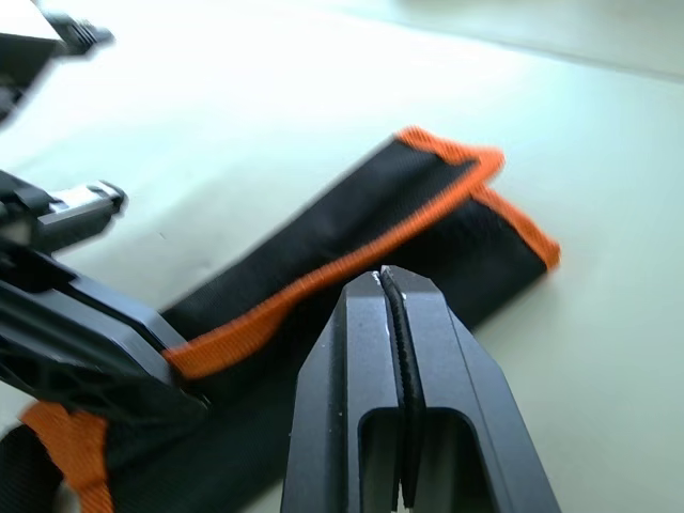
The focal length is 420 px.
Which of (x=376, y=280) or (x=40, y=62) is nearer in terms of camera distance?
(x=376, y=280)

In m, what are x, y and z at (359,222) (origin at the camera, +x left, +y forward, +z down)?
(-0.007, 0.152, -0.011)

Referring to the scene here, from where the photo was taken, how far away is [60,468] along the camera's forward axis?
127 mm

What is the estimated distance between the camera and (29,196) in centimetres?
13.2

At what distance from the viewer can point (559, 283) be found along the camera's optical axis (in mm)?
130

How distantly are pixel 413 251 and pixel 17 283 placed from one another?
0.120m

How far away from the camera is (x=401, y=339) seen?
0.228ft

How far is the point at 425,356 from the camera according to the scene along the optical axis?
0.064 metres

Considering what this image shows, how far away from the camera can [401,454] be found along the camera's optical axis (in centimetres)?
6.1

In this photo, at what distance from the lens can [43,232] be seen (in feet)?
0.451

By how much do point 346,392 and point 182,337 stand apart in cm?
9.8

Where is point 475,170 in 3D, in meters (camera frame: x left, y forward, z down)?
(-0.046, 0.141, -0.028)

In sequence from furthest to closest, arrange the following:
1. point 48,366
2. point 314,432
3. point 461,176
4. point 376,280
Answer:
point 461,176 > point 48,366 > point 376,280 > point 314,432

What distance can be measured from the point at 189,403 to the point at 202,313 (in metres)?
0.032

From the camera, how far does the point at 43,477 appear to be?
0.427 feet

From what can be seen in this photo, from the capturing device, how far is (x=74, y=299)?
0.126 m

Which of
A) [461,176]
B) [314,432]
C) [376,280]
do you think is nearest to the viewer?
[314,432]

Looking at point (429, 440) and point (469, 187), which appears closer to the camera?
point (429, 440)

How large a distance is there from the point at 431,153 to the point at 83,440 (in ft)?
0.494

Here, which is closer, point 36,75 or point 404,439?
point 404,439

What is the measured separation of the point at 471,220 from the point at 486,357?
3.10 inches

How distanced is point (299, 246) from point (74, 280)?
74mm

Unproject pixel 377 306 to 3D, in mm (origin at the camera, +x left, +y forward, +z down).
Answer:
(-7, 74, 9)
